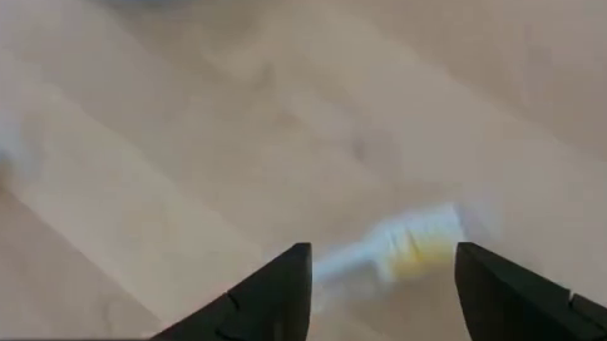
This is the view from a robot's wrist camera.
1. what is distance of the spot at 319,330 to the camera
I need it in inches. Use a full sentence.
Measured from the camera, the spot at 319,330 is 5.7 in away.
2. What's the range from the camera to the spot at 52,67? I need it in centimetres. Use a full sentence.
Seen from the camera, the spot at 52,67 lies at a depth of 19.2 cm.
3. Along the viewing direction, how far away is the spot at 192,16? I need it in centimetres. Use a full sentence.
Along the camera's viewing axis, the spot at 192,16 is 18.0 cm out.
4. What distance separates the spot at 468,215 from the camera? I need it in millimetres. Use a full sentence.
Along the camera's viewing axis, the spot at 468,215 is 139 mm out.
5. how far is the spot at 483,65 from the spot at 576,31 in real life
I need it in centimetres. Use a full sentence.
The direct distance between the spot at 576,31 and the spot at 483,65 works out to 3.6 cm.
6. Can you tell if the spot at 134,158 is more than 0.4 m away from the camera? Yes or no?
no
